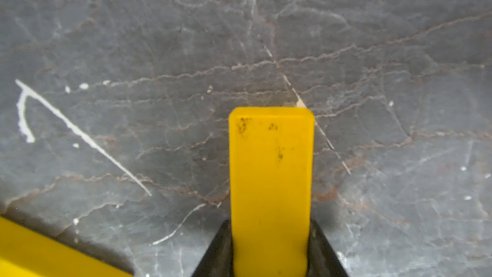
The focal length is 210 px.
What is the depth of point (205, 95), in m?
0.085
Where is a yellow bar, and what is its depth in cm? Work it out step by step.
Pixel: (270, 133)
Edges: (231, 202), (310, 202)
Span in pixels = 310 - 231 = 79 px
Real span ≈ 2.8 cm
Depth = focal length × real span / span in pixels = 210 × 2.8 / 79 = 7.4 cm
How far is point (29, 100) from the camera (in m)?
0.087
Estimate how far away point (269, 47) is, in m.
0.082
